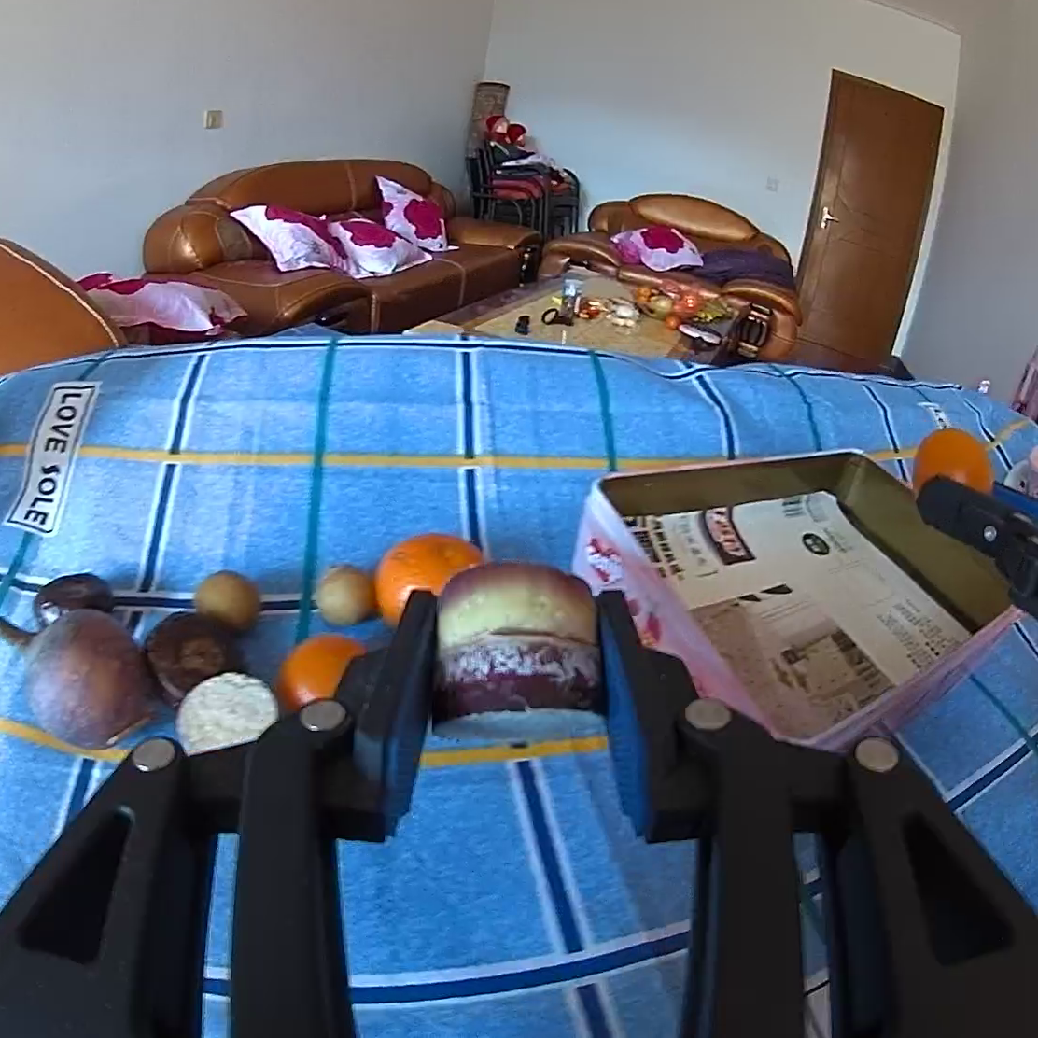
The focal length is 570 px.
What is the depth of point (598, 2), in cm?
321.4
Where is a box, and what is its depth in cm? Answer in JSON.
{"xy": [876, 504], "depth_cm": 30.3}
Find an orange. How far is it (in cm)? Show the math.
Pixel: (426, 559)
Endpoints: (377, 597), (460, 538)
Span in the image = √((460 − 377)² + (597 − 538)²) = 102 px
Physical span ≈ 4.0 cm
Depth = focal length × physical span / span in the image = 570 × 4.0 / 102 = 22.4 cm
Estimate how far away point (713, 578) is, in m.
0.267
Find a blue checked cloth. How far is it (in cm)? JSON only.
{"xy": [513, 909], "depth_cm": 12.7}
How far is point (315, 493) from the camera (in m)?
0.267
